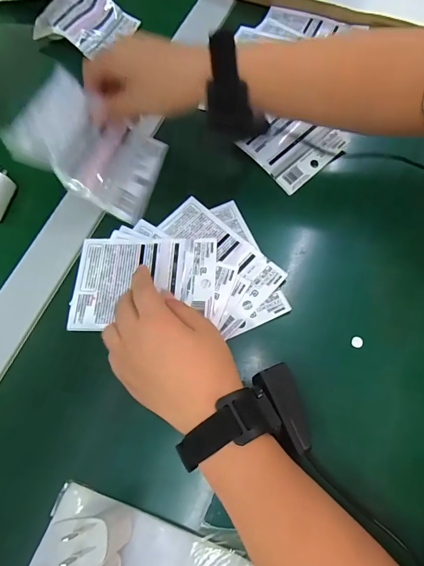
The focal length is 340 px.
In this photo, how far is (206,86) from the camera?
29.6 centimetres

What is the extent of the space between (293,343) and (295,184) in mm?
176

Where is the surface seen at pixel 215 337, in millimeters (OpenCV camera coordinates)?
(4, 45, 273)

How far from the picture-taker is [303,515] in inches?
8.57

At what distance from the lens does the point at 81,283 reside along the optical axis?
35.5cm

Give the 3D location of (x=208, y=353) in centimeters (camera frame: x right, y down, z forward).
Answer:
(-0.2, 5.4, 25.7)

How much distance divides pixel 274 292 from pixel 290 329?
0.04 metres

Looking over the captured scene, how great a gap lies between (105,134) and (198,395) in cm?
27.3

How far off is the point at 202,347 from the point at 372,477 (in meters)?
0.19

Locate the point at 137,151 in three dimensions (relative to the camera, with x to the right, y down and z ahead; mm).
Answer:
(-78, -139, 384)

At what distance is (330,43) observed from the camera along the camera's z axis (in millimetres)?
271

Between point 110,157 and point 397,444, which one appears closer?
point 397,444

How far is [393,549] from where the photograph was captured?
23.8 cm

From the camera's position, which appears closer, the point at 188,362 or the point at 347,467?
the point at 188,362

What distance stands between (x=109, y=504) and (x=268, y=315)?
20.6 cm

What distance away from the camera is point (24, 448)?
0.59 meters

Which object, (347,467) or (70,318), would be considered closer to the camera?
(347,467)

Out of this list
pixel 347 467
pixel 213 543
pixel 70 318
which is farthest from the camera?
pixel 70 318

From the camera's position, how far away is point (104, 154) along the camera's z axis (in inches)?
14.24

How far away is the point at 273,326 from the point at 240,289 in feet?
0.16

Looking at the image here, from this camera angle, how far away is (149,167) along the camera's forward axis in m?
0.38

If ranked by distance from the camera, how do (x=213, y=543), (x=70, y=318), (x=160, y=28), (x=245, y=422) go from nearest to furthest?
(x=245, y=422) → (x=213, y=543) → (x=70, y=318) → (x=160, y=28)

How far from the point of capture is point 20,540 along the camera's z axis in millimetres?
481
